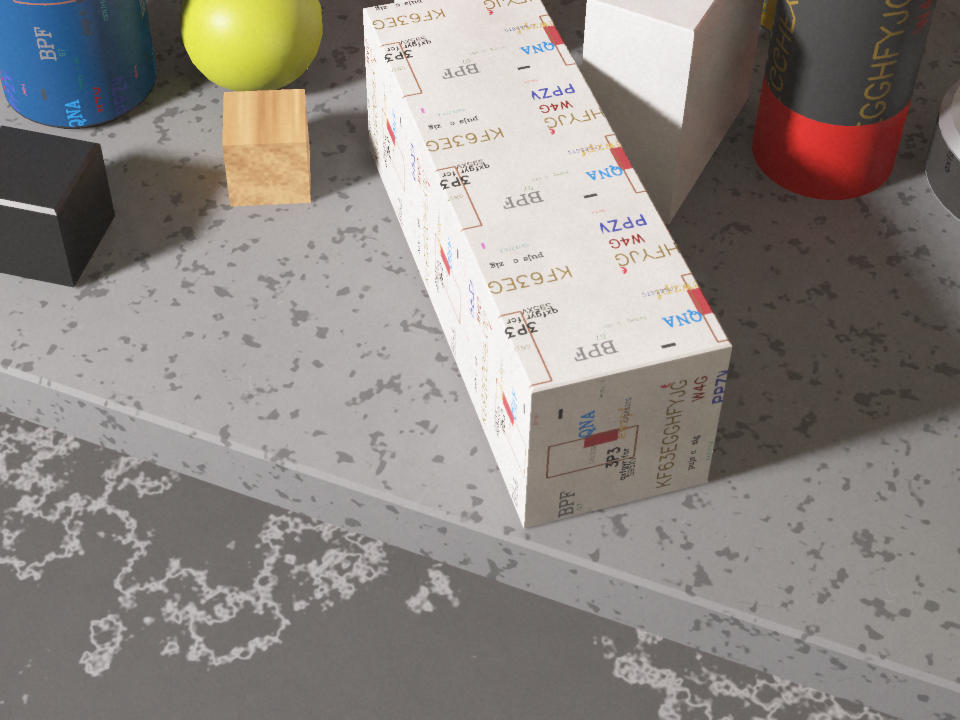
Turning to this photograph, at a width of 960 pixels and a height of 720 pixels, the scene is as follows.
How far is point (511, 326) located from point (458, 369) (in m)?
0.089

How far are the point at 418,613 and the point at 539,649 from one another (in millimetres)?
123

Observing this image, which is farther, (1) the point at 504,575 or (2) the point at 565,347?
(1) the point at 504,575

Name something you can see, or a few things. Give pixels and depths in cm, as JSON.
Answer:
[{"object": "block", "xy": [266, 147], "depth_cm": 67.1}, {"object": "box", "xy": [542, 257], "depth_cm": 57.1}]

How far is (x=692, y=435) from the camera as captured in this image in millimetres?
577

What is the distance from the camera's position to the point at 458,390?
2.064 feet

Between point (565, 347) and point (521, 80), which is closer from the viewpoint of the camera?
point (565, 347)

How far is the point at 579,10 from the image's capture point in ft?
2.568

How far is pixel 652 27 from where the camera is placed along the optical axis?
623 millimetres

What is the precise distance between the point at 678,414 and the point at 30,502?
4.184ft

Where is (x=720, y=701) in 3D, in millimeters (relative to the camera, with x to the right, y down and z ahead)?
(224, 318, 1580)

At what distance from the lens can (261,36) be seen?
2.299 feet

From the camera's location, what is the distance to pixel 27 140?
2.151 feet

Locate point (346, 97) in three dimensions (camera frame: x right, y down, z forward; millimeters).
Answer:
(-58, -114, 739)

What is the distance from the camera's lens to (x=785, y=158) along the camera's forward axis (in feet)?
2.277

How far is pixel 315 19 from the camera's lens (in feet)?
2.354

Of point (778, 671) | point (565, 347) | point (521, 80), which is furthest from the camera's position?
point (521, 80)

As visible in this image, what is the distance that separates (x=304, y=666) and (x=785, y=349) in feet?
3.403
